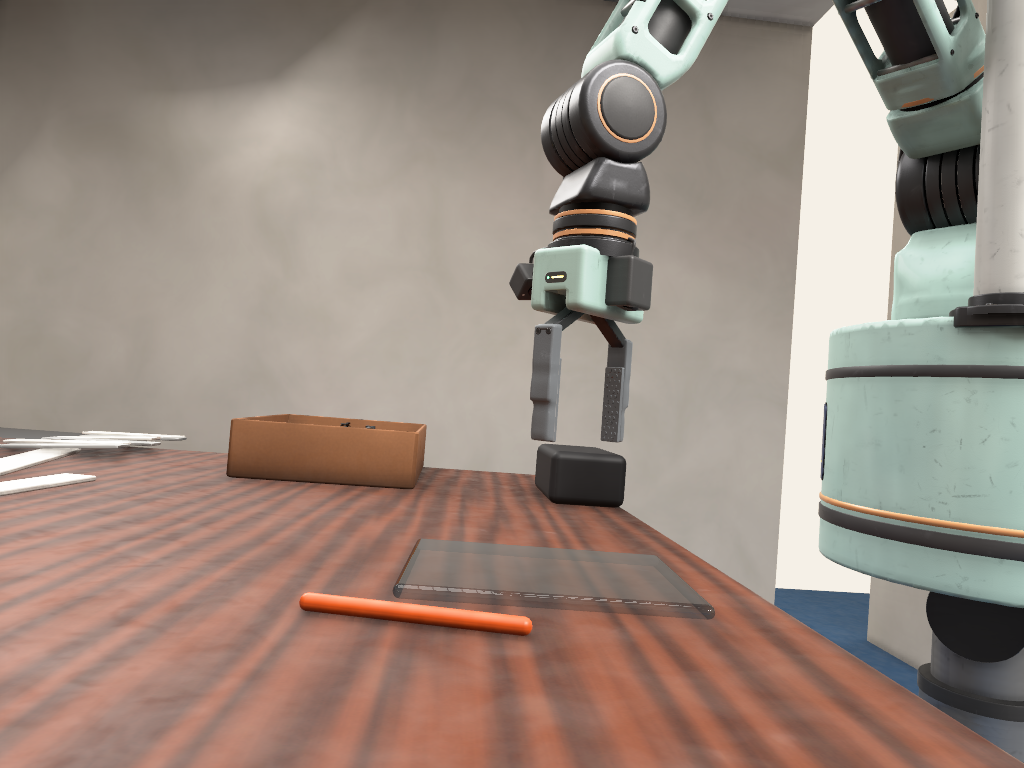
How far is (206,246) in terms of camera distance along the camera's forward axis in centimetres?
293.2

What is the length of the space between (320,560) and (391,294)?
2.398m

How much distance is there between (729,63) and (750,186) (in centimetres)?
54.7

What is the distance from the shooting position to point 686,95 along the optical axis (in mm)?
3119

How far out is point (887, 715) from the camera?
1.347ft

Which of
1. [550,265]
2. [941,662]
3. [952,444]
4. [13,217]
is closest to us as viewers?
[550,265]

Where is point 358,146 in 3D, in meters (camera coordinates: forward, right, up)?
(2.993, -0.640, 0.991)

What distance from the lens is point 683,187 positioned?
3.108m

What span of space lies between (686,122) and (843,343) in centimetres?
260.1

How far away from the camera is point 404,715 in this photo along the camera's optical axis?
0.362 m

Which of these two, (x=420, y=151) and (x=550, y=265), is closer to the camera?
(x=550, y=265)

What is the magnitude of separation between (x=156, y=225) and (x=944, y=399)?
9.786 feet

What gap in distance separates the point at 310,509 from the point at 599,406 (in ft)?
7.198

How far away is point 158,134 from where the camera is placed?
9.597ft

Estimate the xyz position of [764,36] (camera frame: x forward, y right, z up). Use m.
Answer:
(3.155, 1.110, 1.528)

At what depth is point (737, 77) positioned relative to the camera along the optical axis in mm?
3140

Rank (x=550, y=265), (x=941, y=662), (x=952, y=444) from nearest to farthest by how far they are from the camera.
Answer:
1. (x=550, y=265)
2. (x=952, y=444)
3. (x=941, y=662)

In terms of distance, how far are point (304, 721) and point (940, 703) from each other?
28.13 inches

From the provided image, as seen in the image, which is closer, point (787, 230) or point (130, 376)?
point (130, 376)

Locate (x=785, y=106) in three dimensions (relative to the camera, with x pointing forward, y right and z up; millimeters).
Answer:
(3156, 1203, 1221)

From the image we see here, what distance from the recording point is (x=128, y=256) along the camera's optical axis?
2905 millimetres

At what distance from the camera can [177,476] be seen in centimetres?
118.1
